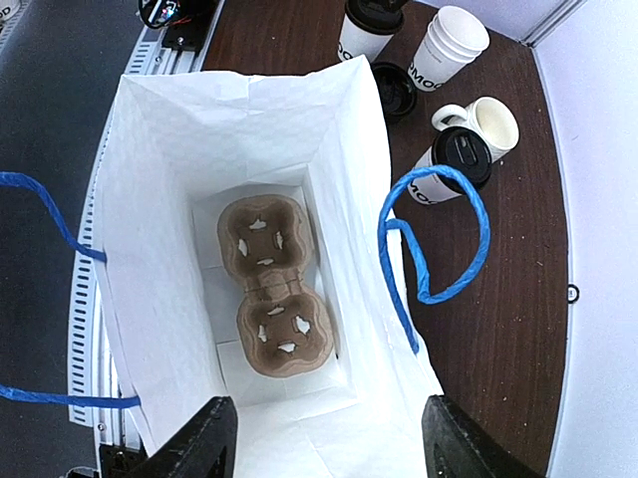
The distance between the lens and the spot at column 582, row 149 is 55 centimetres.
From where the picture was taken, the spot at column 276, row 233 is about 44 centimetres away.
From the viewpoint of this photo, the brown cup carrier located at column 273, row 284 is 38 centimetres away.
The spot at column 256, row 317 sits 41 centimetres from the camera.
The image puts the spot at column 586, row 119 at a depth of 53 centimetres.
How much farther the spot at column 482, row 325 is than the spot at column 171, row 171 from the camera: 18 centimetres.
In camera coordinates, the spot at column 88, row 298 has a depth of 37 centimetres.
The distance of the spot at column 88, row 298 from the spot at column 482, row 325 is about 58 centimetres.
